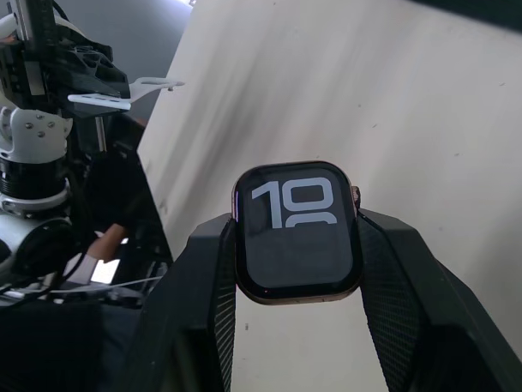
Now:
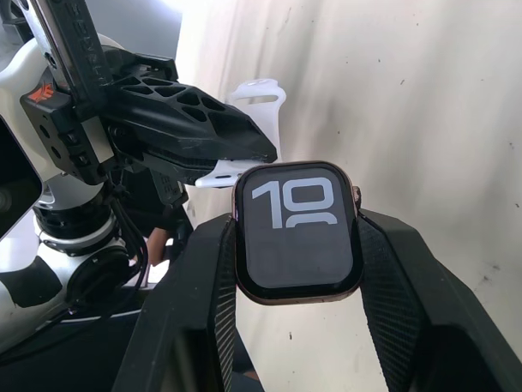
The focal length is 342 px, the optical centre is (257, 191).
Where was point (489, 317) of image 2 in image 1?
on the gripper
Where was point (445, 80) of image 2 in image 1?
[402, 126]
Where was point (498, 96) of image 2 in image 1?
[436, 144]
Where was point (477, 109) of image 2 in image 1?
[421, 151]
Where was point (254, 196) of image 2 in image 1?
moved
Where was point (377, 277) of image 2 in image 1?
on the gripper
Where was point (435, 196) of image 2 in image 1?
[383, 212]
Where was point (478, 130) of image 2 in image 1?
[419, 167]
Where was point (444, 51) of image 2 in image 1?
[404, 105]
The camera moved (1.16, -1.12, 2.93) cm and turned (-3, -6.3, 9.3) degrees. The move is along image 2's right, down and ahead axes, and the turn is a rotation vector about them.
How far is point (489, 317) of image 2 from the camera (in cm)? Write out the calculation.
In image 1: it moves with the camera, so can't triangulate
Depth ≈ 5.9 cm
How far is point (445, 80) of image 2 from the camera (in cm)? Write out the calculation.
In image 1: (402, 126)
Lens distortion: small
Corrected for the turn = (402, 126) rotated by (3, 6.3, -9.3) degrees = (436, 76)
Parallax in x = 436 - 445 = -9 px, too small to triangulate
Depth ≈ 12.6 cm
